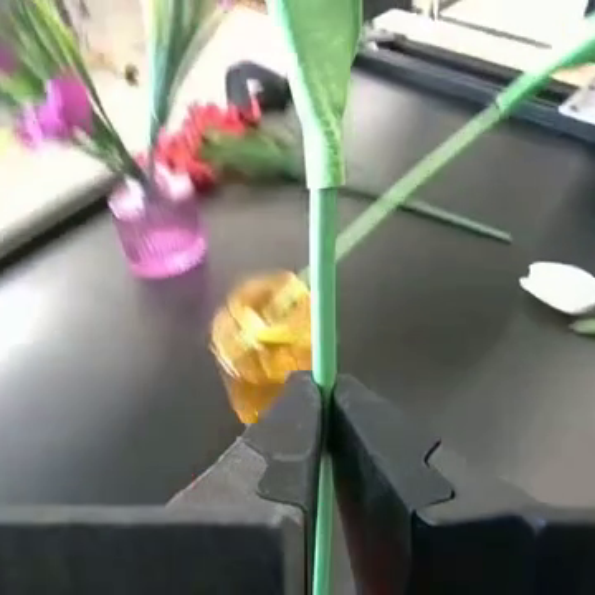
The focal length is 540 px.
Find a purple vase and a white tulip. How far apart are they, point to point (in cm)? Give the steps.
Purple vase: at (156, 215), depth: about 43.2 cm
White tulip: at (559, 283), depth: about 44.5 cm
Gap across the image: about 33.8 cm
Depth gap = 44.5 - 43.2 = 1.3 cm
Total distance = sqrt(gap across the image^2 + depth gap^2) = sqrt(33.8^2 + 1.3^2) = 33.8 cm
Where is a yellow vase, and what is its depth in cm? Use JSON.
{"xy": [261, 323], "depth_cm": 29.8}
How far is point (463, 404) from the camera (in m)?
0.37
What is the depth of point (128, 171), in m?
0.40
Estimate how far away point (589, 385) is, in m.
0.38
